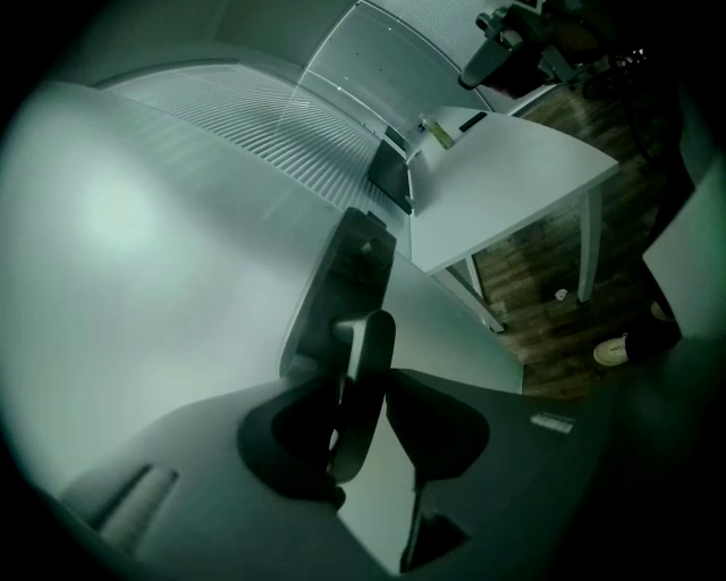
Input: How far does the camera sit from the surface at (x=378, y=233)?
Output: Somewhere near 6.1 inches.
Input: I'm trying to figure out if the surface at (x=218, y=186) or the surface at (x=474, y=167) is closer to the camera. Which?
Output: That would be the surface at (x=218, y=186).
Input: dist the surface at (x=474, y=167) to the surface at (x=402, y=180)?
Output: Somewhere around 14.2 inches.
